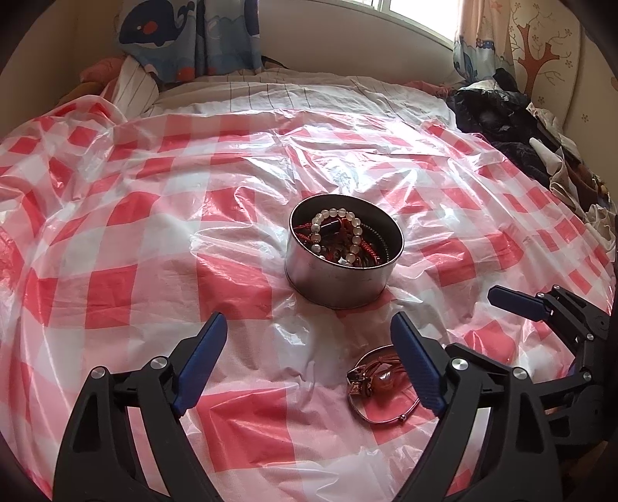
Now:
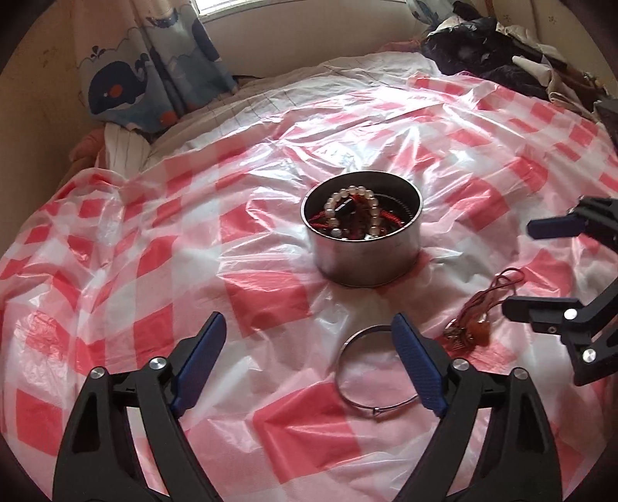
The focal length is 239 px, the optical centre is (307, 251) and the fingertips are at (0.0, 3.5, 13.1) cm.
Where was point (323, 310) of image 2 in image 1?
[283, 318]
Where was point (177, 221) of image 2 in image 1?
[161, 181]
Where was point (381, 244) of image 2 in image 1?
[355, 273]
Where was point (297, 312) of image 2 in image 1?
[259, 312]
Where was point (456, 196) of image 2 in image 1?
[432, 249]
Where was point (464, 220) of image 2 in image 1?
[432, 273]
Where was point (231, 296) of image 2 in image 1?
[199, 277]
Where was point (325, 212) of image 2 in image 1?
[311, 225]
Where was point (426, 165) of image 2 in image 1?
[414, 210]
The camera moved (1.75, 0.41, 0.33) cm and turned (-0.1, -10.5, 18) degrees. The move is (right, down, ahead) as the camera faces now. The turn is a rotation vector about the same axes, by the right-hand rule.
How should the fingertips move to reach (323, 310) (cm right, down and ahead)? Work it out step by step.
In image 1: (283, 318)
Lens distortion: small
Corrected for the turn = (283, 318) rotated by (0.1, 10.5, -18) degrees = (348, 315)
Parallax in x = 348 − 323 = 25 px
Pixels from centre = 348 − 307 = 41 px
Depth = (focal length × move right − pixels from centre × move ahead) / parallax = (239 × 1.75 − 41 × 0.33) / 25 = (418.25 − 13.53) / 25 = 404.72 / 25 = 16.2 cm
Right of the camera ≈ 1.2 cm
Down from the camera ≈ 4.1 cm
From the fingertips = (right, down, depth) − fingertips = (1.2, 4.1, 16.2) − (0.0, 3.5, 13.1) = (1.2, 0.6, 3.1) cm
Between the fingers? no
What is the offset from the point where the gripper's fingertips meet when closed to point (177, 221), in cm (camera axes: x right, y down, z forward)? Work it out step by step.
In image 1: (161, 181)
Lens distortion: too large to triangulate
Estimated depth ≈ 28.0 cm
Right of the camera ≈ -17.1 cm
Down from the camera ≈ -3.9 cm
From the fingertips = (right, down, depth) − fingertips = (-17.1, -3.9, 28.0) − (0.0, 3.5, 13.1) = (-17.1, -7.4, 14.9) cm
Between the fingers? no
